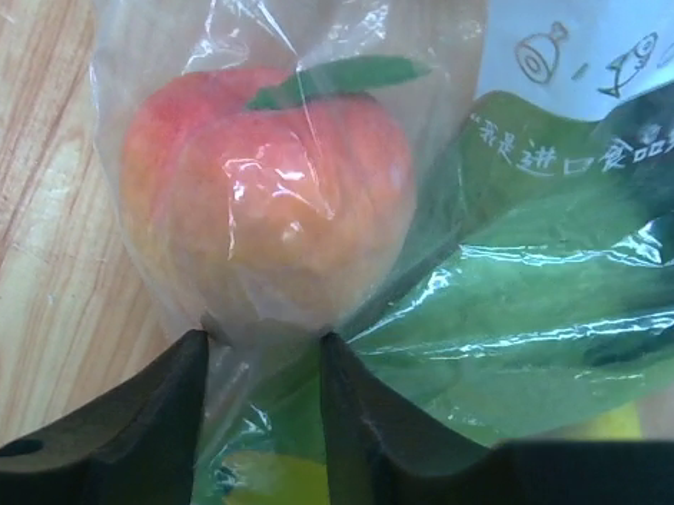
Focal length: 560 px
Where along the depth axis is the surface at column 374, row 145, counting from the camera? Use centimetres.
15
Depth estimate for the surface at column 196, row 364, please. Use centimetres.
13
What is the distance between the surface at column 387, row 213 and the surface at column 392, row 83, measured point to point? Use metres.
0.05
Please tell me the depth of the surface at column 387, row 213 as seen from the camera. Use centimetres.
15
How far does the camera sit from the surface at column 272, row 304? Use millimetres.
143
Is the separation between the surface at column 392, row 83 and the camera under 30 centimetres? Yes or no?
Yes.
